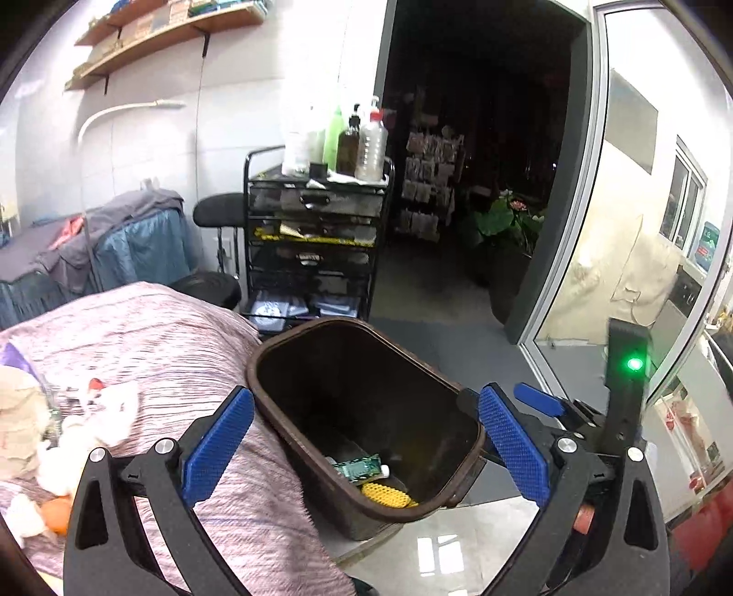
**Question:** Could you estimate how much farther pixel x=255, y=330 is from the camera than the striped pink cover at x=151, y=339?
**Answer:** Depth-wise, pixel x=255, y=330 exceeds the striped pink cover at x=151, y=339 by 23.9 cm.

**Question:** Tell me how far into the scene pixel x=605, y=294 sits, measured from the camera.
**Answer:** Measured from the camera, pixel x=605, y=294 is 126.4 cm away.

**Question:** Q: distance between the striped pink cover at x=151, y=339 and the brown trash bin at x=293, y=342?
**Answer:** The distance of the striped pink cover at x=151, y=339 from the brown trash bin at x=293, y=342 is about 20.3 cm.

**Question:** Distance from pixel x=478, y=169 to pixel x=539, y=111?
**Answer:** The Euclidean distance from pixel x=539, y=111 to pixel x=478, y=169 measures 109.0 cm.

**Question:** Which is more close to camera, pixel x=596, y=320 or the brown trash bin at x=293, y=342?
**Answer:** Of pixel x=596, y=320 and the brown trash bin at x=293, y=342, the lower depth value goes to the brown trash bin at x=293, y=342.

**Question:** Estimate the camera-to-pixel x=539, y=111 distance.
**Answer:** In camera coordinates, pixel x=539, y=111 has a depth of 206.9 cm.

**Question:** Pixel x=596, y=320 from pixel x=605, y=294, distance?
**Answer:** The distance separating pixel x=596, y=320 and pixel x=605, y=294 is roughly 19.6 cm.

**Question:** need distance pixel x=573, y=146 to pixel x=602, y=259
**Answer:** The distance of pixel x=573, y=146 from pixel x=602, y=259 is about 63.3 cm.

